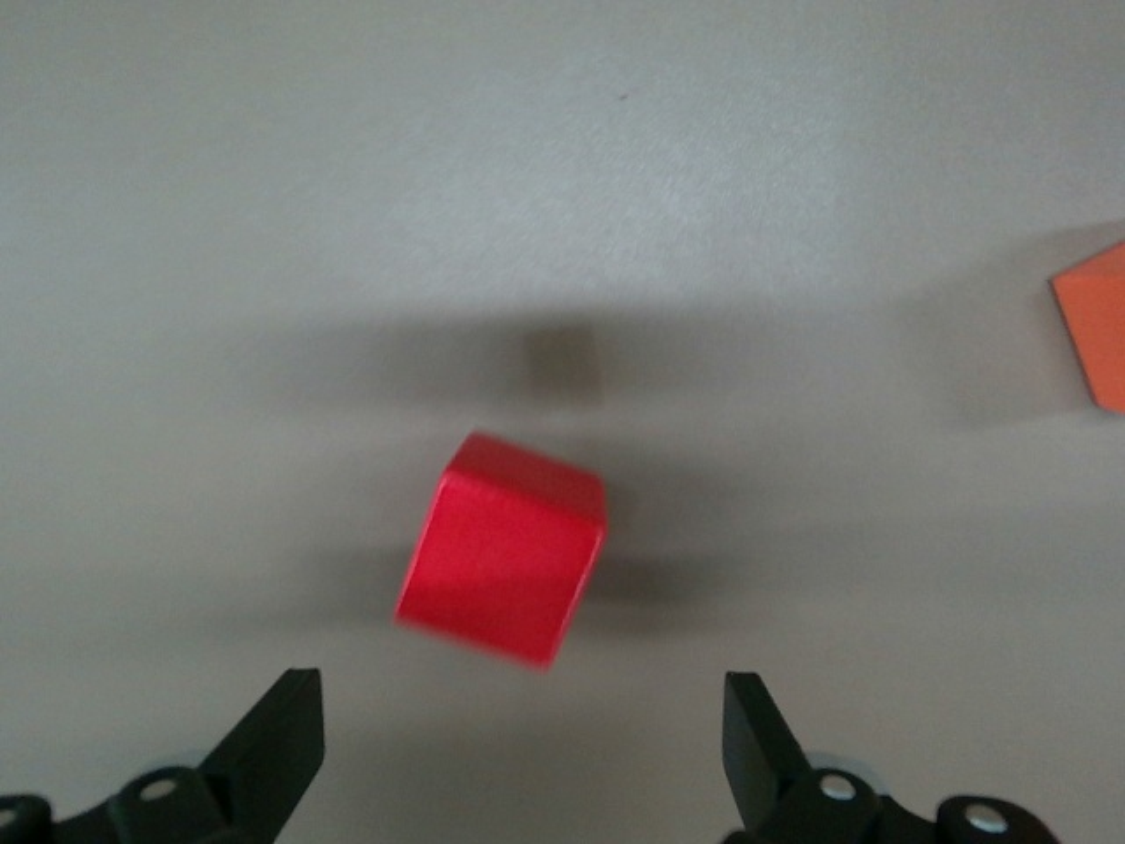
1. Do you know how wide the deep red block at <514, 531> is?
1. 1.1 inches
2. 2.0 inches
2
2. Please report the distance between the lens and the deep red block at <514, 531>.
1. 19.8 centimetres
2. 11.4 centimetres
1
